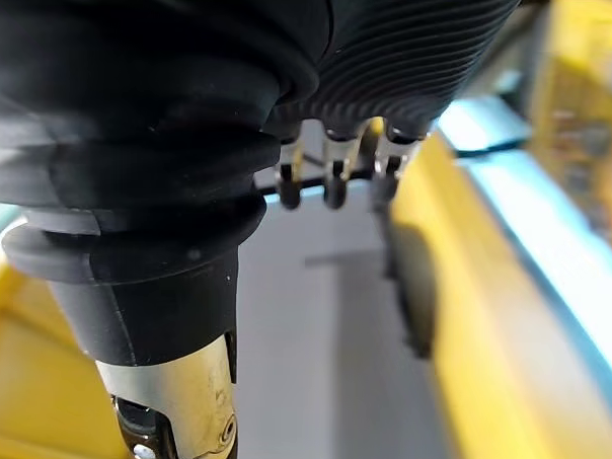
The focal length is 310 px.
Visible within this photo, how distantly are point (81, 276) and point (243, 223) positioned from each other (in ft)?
0.106

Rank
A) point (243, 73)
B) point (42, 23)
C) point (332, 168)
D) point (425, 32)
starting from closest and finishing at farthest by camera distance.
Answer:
1. point (42, 23)
2. point (243, 73)
3. point (425, 32)
4. point (332, 168)

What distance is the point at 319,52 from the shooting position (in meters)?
0.068

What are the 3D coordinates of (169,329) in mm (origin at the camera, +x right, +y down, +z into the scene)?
(-34, 25, 73)

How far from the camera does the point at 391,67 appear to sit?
90mm

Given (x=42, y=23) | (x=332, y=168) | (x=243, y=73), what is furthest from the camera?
(x=332, y=168)

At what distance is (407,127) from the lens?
0.137 metres

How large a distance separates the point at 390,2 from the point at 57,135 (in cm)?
7.1

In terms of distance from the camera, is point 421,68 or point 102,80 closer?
point 102,80

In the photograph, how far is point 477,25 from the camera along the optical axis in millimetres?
76

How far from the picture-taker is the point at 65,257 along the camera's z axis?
0.183 ft

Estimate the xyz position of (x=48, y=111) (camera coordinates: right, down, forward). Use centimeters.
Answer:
(-3.6, -1.6, 4.2)

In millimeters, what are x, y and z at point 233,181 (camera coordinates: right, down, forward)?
(-15, -10, 62)

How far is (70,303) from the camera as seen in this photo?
65 millimetres

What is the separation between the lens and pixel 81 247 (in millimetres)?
56

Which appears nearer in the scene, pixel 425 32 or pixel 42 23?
pixel 42 23

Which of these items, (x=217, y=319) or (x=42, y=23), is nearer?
(x=42, y=23)

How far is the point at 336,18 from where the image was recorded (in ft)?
0.214

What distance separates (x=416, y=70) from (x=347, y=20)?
1.35 inches

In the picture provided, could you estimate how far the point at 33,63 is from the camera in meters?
0.039

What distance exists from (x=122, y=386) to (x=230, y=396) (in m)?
0.034
